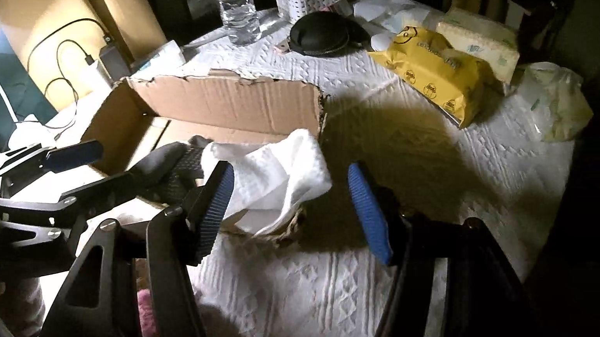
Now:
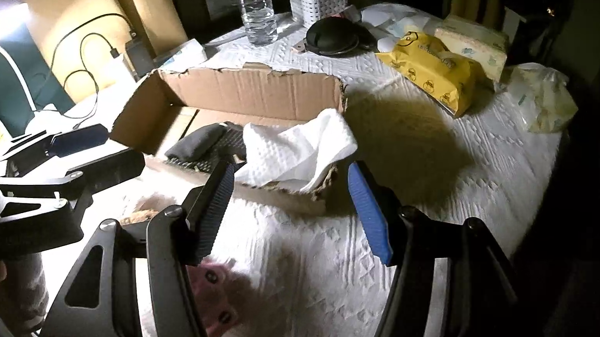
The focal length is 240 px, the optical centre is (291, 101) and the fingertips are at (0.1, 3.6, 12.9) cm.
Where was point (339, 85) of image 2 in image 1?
[318, 96]
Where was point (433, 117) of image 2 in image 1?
[435, 127]
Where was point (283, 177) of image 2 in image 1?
[252, 206]
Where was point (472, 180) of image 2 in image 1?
[479, 205]
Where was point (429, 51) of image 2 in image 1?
[430, 49]
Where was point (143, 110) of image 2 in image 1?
[113, 121]
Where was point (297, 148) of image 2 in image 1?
[265, 175]
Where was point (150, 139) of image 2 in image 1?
[122, 152]
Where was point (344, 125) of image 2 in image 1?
[317, 153]
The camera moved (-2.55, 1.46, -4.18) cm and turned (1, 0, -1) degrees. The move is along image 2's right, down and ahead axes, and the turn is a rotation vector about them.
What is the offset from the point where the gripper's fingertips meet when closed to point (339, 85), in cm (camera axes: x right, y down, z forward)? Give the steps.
Match in image 1: (318, 96)
Lens distortion: small
Without the rotation = (318, 96) rotated by (-1, 0, 1) degrees = (318, 101)
Parallax in x = 318 - 339 = -21 px
Pixels from centre = 318 - 291 = 27 px
Depth = (focal length * move right - pixels from centre * move ahead) / parallax = (240 * (-2.55) - 27 * (-4.18)) / (-21) = (-612 - (-112.86)) / (-21) = -499.14 / (-21) = 23.8 cm
Right of the camera = (x - centre x) * depth / focal length = (339 - 291) * 23.8 / 240 = 4.8 cm
Down from the camera = (y - centre y) * depth / focal length = (85 - 101) * 23.8 / 240 = -1.6 cm
Offset = (right, down, depth) - fingertips = (4.8, -1.6, 23.8) - (0.1, 3.6, 12.9) = (4.7, -5.2, 10.9) cm
Would closing now pinch that exact spot? no
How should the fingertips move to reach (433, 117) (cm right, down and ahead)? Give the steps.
Match in image 1: (435, 127)
Lens distortion: too large to triangulate
Depth by eye ≈ 26.5 cm
Right of the camera ≈ 18.0 cm
Down from the camera ≈ 2.1 cm
Offset = (right, down, depth) - fingertips = (18.0, 2.1, 26.5) - (0.1, 3.6, 12.9) = (17.9, -1.5, 13.6) cm
Would closing now pinch that exact spot? no
